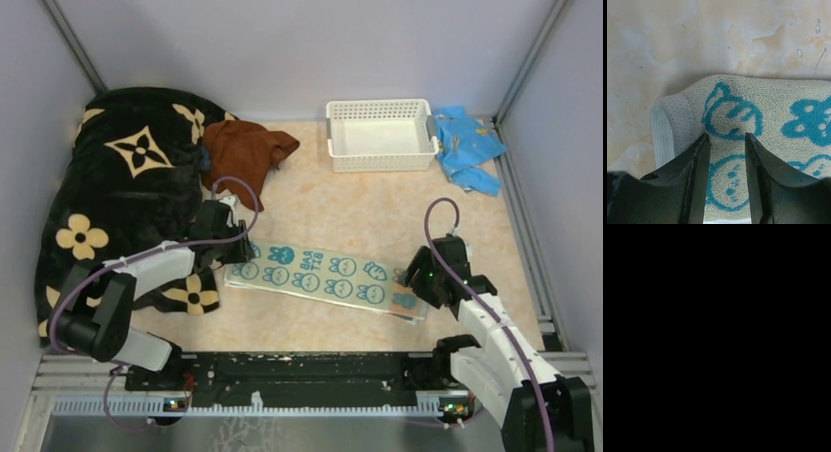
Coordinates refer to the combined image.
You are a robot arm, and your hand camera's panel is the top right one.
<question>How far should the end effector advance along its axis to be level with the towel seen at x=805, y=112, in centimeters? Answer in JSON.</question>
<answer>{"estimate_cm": 2.6}</answer>
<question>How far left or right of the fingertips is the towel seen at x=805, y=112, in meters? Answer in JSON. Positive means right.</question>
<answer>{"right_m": 0.065}</answer>
